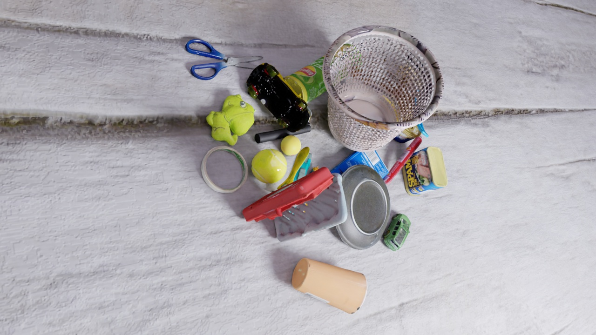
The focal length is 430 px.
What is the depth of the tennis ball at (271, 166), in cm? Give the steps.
Opposite edges: (251, 166), (287, 166)
True size across the view ~ 6.6 cm
Size in the image = 287 - 251 = 36 px
Distance = focal length * true size / size in the image = 430 * 6.6 / 36 = 78.8 cm
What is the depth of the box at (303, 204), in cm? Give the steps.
Opposite edges: (245, 220), (338, 173)
True size across the view ~ 17.4 cm
Size in the image = sqrt((338 - 245)**2 + (220 - 173)**2) = 104 px
Distance = focal length * true size / size in the image = 430 * 17.4 / 104 = 71.9 cm
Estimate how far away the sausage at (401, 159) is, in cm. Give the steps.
Opposite edges: (420, 136), (385, 183)
True size across the view ~ 13.6 cm
Size in the image = sqrt((420 - 385)**2 + (183 - 136)**2) = 59 px
Distance = focal length * true size / size in the image = 430 * 13.6 / 59 = 99.1 cm
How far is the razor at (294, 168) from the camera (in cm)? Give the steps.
Opposite edges: (307, 146), (284, 185)
True size across the view ~ 8.9 cm
Size in the image = sqrt((307 - 284)**2 + (185 - 146)**2) = 45 px
Distance = focal length * true size / size in the image = 430 * 8.9 / 45 = 85.0 cm
